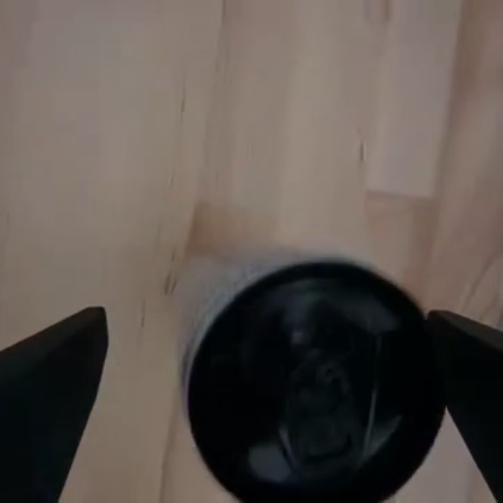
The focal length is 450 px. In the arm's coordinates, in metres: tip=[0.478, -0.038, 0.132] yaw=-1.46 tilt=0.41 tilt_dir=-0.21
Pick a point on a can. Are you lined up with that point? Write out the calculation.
Can: at (310, 369)
Spot straight below the gripper: (278, 335)
Error right in the picture ≈ 0.005 m
Error up in the picture ≈ -0.007 m
Picture right, in the arm's axes = (cos(yaw), sin(yaw)) = (cos(-1.46), sin(-1.46)) = (0.111, -0.994)
Picture up, in the arm's axes = (-sin(yaw), cos(yaw)) = (0.994, 0.111)
Move = error right × picture right + error up × picture up = 0.005 × (0.111, -0.994) + (-0.007) × (0.994, 0.111) = (-0.006, -0.006) m
Goal = tip + move = (0.478, -0.038) + (-0.006, -0.006) = (0.472, -0.044) m
Length of the move = √((-0.006)² + (-0.006)²) = 0.008 m
Lined up (within 0.02 m)? 0.008 < 0.02, so yes
